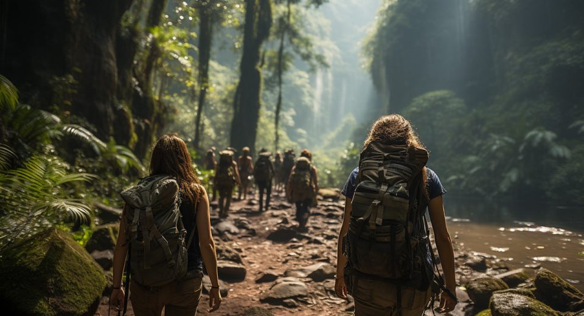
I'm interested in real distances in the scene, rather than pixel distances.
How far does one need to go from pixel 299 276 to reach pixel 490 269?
164 inches

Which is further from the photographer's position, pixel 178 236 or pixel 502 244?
pixel 502 244

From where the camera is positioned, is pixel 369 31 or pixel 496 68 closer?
pixel 496 68

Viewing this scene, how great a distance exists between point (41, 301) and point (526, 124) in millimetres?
30328

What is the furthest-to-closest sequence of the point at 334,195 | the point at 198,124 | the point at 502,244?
the point at 198,124
the point at 334,195
the point at 502,244

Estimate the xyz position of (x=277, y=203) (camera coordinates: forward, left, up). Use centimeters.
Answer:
(1437, 59, -180)

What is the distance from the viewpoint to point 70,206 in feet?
14.9

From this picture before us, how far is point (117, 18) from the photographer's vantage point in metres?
12.1

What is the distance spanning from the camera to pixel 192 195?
8.31 feet

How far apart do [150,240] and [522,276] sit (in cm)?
593

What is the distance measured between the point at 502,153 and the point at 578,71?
8.80 m

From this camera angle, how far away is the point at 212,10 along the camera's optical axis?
831 inches

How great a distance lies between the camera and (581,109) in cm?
2628

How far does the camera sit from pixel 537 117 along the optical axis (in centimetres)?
2766

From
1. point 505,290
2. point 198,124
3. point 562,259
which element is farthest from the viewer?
point 198,124

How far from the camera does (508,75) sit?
3300cm

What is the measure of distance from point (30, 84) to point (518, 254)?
12.8 m

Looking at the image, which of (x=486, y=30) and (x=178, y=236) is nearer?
(x=178, y=236)

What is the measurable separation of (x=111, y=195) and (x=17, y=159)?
10.9ft

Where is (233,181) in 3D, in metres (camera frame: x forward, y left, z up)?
(10.48, 1.68, -0.68)

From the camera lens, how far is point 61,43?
32.0ft

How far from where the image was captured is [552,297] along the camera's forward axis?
15.3ft

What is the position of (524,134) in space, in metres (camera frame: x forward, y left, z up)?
(25.09, -16.12, 1.62)
